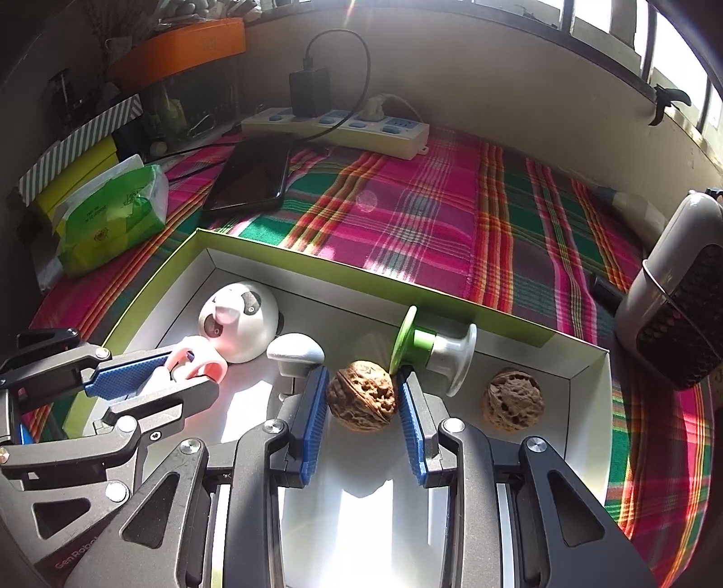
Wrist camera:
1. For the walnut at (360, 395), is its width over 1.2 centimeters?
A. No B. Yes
B.
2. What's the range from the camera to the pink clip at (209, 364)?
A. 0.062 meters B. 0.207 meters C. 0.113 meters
C.
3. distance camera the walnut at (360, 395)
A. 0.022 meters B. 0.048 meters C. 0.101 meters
C.
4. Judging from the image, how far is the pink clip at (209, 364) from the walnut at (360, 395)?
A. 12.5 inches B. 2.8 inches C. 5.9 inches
B.
